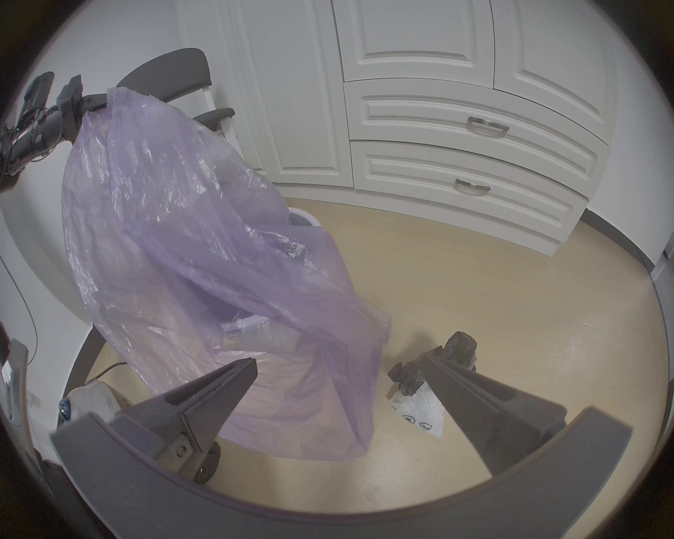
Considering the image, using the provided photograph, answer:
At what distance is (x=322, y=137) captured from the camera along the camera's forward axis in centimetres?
54.3

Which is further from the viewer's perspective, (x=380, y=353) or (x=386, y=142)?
(x=386, y=142)

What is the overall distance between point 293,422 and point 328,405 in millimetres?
73

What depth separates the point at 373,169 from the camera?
0.564 m

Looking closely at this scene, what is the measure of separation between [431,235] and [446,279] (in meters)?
0.184

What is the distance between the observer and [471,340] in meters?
0.184

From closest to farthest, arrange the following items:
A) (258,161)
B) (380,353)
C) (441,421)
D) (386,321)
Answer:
(441,421), (380,353), (386,321), (258,161)

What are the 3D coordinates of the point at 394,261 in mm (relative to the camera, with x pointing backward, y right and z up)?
(-501, 162, 24)

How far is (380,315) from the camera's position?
0.402 m

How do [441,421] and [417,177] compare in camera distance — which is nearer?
[441,421]

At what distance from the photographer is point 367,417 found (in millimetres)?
269

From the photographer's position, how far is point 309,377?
320 mm

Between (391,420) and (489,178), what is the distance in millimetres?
644

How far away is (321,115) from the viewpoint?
482mm

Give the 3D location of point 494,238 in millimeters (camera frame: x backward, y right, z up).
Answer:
(-511, 552, 113)

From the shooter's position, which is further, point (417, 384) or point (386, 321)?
point (386, 321)

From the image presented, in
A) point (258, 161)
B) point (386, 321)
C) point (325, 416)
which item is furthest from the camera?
point (258, 161)

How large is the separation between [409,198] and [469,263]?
294mm

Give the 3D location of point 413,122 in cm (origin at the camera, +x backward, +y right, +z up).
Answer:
(-39.2, 20.9, 40.5)

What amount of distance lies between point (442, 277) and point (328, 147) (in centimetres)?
56.2

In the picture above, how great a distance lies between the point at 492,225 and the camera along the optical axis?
1.612ft

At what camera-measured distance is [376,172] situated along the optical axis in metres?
0.565

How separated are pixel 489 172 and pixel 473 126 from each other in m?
0.136
